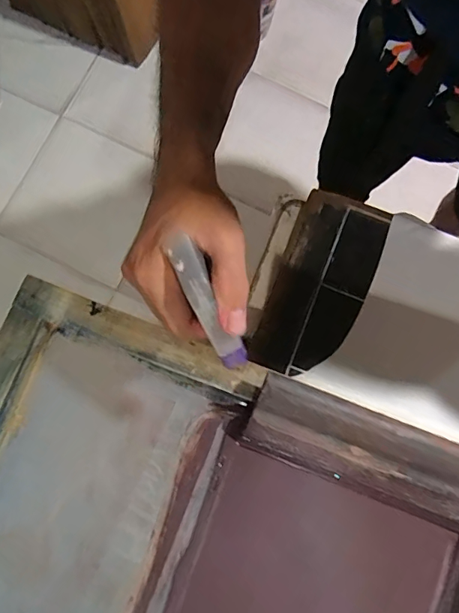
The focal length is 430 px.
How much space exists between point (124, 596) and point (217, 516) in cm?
11.9

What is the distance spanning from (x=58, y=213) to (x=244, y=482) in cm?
113.0

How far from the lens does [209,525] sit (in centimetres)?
44.8

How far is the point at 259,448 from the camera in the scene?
445 millimetres

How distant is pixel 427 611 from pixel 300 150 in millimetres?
1271

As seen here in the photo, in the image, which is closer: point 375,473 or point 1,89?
point 375,473

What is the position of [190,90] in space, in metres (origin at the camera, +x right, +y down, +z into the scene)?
(-0.030, -0.163, 0.327)

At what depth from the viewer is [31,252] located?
126.8 centimetres

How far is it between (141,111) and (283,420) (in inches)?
50.42

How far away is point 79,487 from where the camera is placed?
45.1 centimetres

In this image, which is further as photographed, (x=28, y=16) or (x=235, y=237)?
(x=28, y=16)

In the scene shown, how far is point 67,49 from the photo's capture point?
4.382ft

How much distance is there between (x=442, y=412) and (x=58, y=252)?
3.835ft

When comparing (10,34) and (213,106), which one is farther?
(10,34)

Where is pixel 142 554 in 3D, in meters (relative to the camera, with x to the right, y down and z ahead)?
(-0.088, 0.252, 0.441)

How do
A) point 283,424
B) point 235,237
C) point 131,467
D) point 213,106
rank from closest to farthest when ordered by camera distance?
point 235,237
point 213,106
point 283,424
point 131,467

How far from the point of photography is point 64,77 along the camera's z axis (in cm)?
132.9

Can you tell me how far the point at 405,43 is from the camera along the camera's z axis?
511 mm

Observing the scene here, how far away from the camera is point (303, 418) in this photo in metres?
0.399

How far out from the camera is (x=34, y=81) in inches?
51.56

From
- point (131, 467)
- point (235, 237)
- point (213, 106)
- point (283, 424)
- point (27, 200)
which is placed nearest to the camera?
point (235, 237)

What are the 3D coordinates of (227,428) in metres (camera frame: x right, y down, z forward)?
(-0.002, 0.130, 0.463)

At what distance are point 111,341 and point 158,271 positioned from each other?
0.640ft
